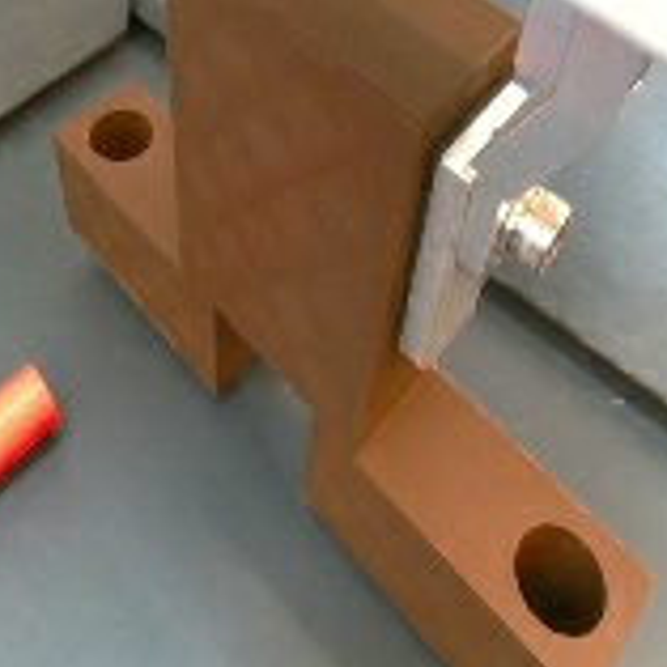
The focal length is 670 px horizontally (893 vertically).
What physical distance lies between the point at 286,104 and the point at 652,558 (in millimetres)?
137

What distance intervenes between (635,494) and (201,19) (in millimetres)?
153

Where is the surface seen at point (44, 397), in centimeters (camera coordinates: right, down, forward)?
(-7.9, 1.3, 17.5)

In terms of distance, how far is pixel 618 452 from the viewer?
8.02 inches

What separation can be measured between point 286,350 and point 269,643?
5.5 centimetres

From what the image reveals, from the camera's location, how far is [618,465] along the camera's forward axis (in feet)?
0.660

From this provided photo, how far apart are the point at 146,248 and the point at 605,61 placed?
0.140m

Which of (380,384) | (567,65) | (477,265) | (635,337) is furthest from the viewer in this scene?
(635,337)

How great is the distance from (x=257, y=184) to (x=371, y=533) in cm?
7.6

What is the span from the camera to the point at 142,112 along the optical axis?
224mm

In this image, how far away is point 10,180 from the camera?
0.784ft

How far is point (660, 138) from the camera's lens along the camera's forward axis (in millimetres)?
207

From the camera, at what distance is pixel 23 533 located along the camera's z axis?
0.562 ft

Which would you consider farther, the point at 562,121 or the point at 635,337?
the point at 635,337

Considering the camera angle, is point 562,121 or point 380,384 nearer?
point 562,121

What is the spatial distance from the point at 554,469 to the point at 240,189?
0.366 feet

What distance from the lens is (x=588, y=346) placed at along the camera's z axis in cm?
21.1

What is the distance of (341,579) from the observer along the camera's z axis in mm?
175

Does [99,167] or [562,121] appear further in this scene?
[99,167]

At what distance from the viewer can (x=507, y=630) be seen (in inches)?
5.97

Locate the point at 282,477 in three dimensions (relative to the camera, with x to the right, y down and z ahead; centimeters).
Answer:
(-1.5, 3.1, 18.8)

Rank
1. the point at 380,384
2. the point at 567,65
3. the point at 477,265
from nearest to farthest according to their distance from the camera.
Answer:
the point at 567,65, the point at 477,265, the point at 380,384

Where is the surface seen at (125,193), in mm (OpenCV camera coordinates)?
(-66, -33, 205)
